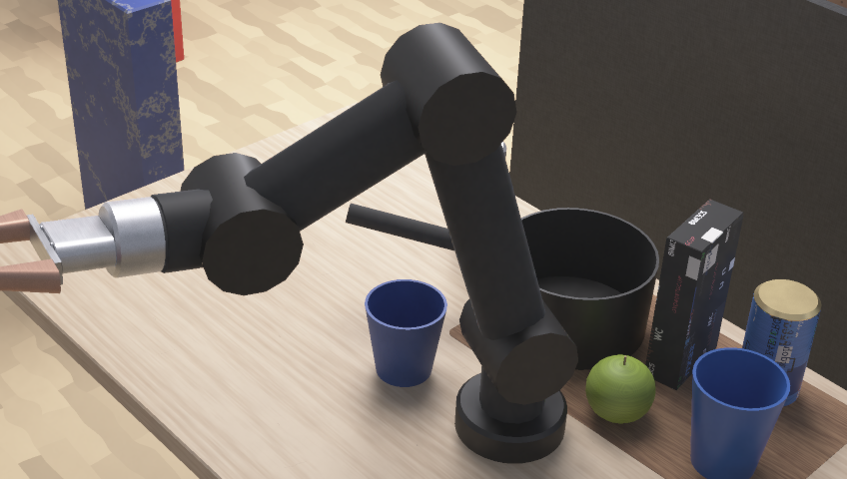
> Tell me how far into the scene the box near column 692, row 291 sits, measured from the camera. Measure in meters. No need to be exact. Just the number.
1.3
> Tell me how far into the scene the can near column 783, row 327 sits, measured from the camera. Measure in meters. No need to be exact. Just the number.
1.3
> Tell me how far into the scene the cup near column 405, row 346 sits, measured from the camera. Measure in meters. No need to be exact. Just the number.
1.3
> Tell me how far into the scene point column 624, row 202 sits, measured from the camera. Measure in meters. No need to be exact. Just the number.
2.0
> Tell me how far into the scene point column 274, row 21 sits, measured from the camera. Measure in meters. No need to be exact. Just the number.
3.6
